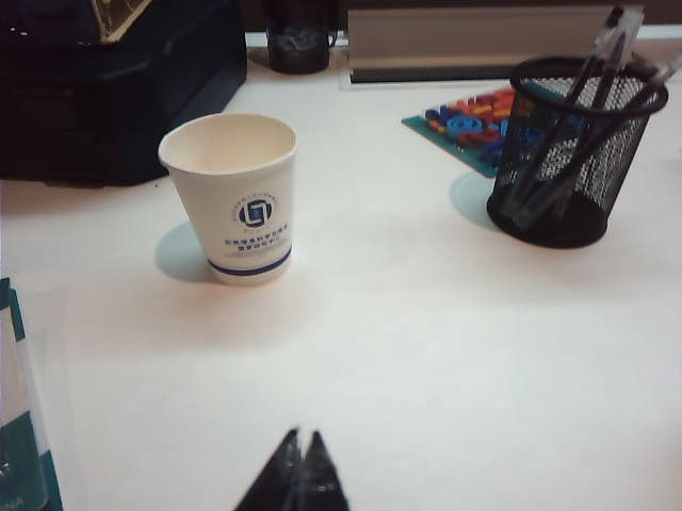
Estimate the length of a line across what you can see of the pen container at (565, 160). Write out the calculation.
Real size ≈ 11.4 cm
Edges: (559, 247), (591, 73)
Apparent size = √((591 - 559)² + (247 - 73)²) = 177 px
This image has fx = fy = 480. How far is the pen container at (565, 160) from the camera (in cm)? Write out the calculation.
Distance from the camera = focal length × real size / apparent size = 480 × 11.4 / 177 = 30.9 cm
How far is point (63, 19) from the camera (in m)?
0.362
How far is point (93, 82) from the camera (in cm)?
33.8
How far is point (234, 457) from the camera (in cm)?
21.7
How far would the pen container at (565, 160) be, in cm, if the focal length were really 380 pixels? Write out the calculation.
Distance from the camera = focal length × real size / apparent size = 380 × 11.4 / 177 = 24.5 cm
